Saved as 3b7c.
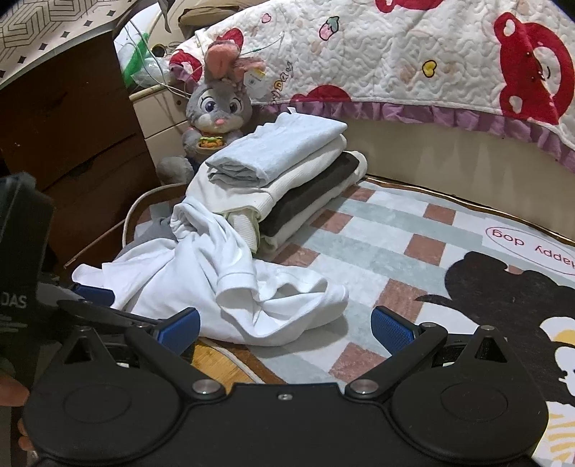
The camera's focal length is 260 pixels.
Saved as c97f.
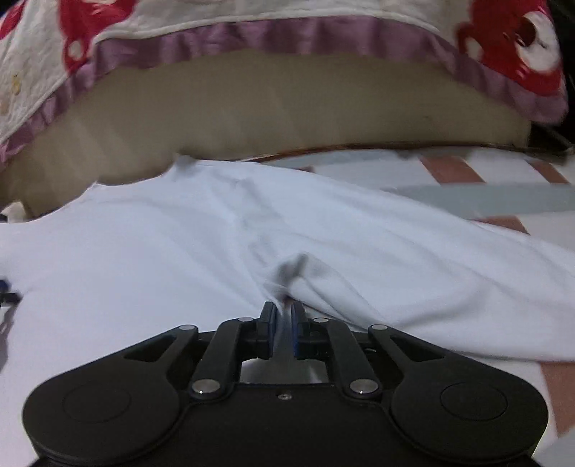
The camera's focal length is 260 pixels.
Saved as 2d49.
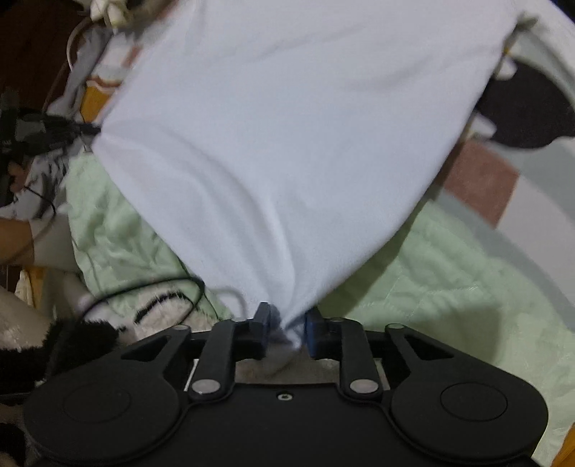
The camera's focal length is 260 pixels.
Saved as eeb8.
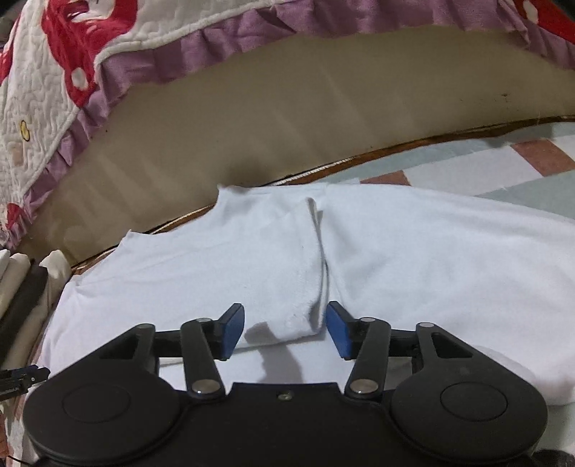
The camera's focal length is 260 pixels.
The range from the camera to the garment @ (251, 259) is 23.3 cm.
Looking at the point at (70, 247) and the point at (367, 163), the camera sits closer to the point at (367, 163).
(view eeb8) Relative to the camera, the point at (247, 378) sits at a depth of 15.5 cm.
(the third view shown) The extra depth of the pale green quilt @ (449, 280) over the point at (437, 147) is 2.5 cm.
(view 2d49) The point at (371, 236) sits 12.4 cm from the camera.
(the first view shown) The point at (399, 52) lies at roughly 42.7 cm from the camera.
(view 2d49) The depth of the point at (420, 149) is 12.0 cm.
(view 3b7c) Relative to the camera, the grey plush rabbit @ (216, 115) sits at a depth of 69.7 cm.
